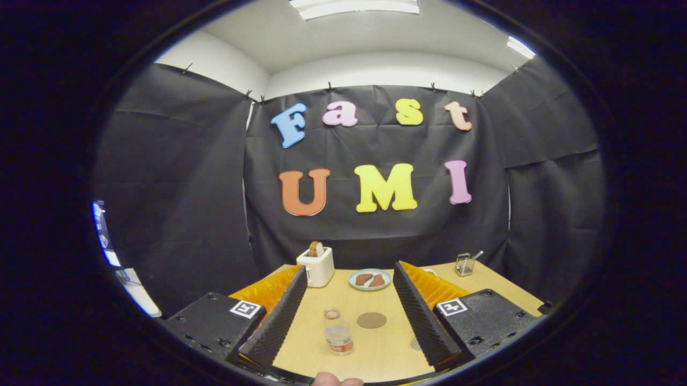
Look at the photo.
Taking depth into account, the plate near column 370, row 286 and the spot at column 275, row 95 are 1775 millimeters apart.
Subtracting the depth of the round brown coaster near column 371, row 320 from that of the plate near column 370, row 286 gives 218 millimeters.
Along the camera's viewing axis, the white toaster near column 316, row 266 is 664 millimeters out.
